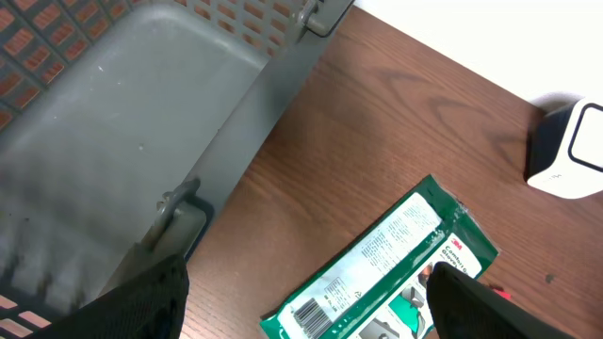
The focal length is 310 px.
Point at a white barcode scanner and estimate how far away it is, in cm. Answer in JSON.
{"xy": [566, 152], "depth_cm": 41.0}
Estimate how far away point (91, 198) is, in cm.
33.9
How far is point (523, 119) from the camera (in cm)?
49.9
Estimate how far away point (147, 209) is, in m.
0.35
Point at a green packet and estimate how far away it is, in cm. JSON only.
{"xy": [361, 300], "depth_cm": 35.7}
